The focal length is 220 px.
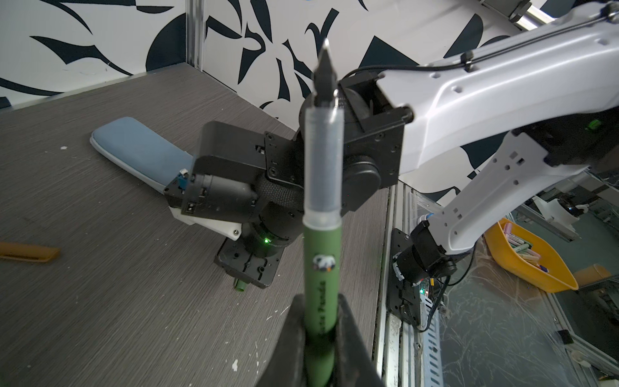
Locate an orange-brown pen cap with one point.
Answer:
[29,252]

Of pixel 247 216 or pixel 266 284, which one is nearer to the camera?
pixel 247 216

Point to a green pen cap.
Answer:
[240,284]

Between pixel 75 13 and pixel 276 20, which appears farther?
pixel 276 20

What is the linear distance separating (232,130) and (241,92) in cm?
64.2

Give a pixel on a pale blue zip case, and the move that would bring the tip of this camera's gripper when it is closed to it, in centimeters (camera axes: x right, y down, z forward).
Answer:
(140, 151), offset (-29.7, -10.4, 26.9)

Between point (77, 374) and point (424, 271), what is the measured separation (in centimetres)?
49.6

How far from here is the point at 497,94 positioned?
14.4cm

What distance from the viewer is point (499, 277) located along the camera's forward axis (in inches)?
24.01

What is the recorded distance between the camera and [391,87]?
0.150 metres

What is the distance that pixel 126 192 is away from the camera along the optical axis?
1.148 feet

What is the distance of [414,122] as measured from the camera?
13.7 centimetres

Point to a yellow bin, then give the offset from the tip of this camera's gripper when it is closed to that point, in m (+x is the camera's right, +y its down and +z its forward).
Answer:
(529, 261), offset (0.645, 0.169, 0.561)

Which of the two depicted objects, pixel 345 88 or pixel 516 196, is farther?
pixel 516 196

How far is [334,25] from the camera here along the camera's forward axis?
0.536 meters

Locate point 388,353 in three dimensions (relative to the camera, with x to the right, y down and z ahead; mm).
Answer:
(120, 265, 361)

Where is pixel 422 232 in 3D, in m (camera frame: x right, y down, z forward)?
(0.199, 0.084, 0.407)

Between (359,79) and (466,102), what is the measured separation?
7.3cm

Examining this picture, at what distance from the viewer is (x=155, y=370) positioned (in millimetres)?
245

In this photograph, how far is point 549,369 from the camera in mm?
477

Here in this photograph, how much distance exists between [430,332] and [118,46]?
87.8 cm

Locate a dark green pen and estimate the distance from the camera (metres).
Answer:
(321,261), 0.060 metres
